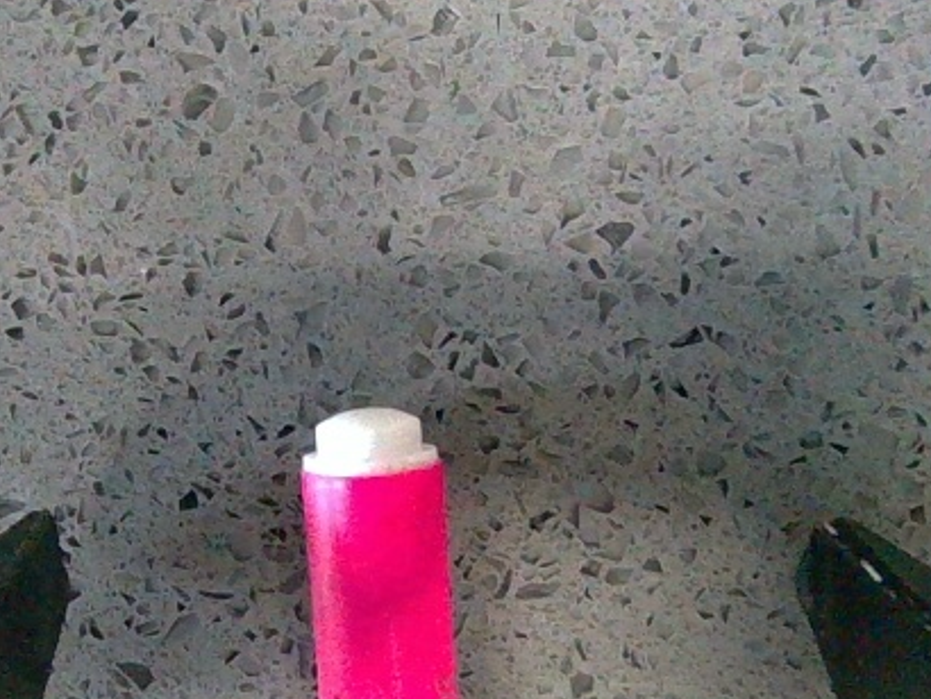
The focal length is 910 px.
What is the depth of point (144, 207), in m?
0.109
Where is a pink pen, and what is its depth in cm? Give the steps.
Position in the image: (371, 477)
Opposite edges: (317, 647), (453, 638)
Size in pixels = √((453 - 317)² + (647 - 638)²) = 136 px
Physical size ≈ 1.4 cm
Depth = focal length · physical size / size in pixels = 910 · 1.4 / 136 = 9.4 cm
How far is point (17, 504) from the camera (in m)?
0.110
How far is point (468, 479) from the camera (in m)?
0.106
